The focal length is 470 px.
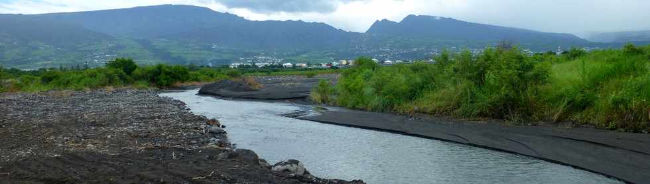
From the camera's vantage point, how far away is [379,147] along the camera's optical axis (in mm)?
18844

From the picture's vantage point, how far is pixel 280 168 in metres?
12.4

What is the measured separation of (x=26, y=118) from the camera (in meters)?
24.7

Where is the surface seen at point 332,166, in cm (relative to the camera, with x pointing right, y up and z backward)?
(24, -238, -1508)

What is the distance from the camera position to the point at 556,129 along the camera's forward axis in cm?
2100

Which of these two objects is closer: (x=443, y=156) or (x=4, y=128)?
(x=443, y=156)

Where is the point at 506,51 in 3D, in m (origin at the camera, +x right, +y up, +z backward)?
(10.48, 2.34, -27.19)

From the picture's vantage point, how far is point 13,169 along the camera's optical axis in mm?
11883

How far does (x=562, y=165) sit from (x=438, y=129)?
8.07 meters

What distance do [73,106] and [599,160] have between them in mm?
31345

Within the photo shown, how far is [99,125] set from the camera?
848 inches

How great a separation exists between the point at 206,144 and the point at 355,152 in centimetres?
548

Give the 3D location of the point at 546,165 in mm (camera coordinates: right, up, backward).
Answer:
(7093, -2340, -15094)

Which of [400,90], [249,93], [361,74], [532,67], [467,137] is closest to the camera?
[467,137]

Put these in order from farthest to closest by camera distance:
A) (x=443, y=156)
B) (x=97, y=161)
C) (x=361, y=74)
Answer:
(x=361, y=74) > (x=443, y=156) > (x=97, y=161)

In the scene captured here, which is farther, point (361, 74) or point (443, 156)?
point (361, 74)

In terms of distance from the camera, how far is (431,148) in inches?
724

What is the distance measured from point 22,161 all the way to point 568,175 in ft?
50.8

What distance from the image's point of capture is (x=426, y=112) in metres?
28.8

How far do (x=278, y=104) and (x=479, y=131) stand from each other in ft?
68.7

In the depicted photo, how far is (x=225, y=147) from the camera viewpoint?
55.0ft

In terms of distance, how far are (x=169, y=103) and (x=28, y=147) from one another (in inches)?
885

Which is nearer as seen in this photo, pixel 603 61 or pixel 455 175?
pixel 455 175
